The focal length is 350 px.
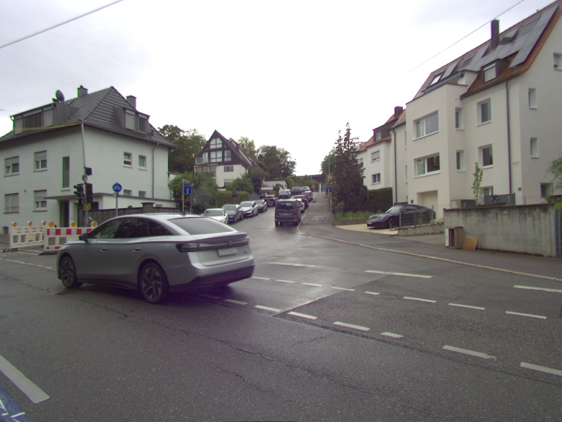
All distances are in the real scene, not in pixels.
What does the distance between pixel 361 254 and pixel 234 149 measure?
6752 cm

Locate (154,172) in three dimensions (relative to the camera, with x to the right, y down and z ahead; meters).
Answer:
(-10.79, -3.20, 29.45)

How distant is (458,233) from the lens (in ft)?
44.2

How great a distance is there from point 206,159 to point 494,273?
6651 centimetres

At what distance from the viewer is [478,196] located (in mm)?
22179

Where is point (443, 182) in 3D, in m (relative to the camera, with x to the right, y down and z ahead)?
(11.72, -1.99, 25.83)

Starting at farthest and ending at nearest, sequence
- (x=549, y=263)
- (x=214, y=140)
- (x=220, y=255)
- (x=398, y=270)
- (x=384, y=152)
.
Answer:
(x=214, y=140)
(x=384, y=152)
(x=549, y=263)
(x=398, y=270)
(x=220, y=255)

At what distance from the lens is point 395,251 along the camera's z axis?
12.4 metres

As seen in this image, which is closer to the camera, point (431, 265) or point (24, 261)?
point (431, 265)

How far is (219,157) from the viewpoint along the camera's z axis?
227ft

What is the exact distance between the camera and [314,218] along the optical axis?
3321cm

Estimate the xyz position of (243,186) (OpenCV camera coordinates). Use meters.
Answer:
(-5.11, -3.23, 47.81)

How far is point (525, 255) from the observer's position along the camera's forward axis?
10956 mm

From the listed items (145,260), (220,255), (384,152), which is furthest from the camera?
(384,152)

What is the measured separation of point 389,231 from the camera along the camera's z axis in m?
20.0

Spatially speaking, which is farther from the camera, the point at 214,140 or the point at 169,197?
the point at 214,140

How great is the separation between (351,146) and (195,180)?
14742mm

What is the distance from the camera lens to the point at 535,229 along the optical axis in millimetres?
10928

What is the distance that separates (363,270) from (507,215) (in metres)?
6.25

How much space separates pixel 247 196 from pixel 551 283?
40.2m

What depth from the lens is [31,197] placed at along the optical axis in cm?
2646

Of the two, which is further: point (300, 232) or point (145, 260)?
point (300, 232)

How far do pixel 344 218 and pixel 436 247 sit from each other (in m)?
13.6
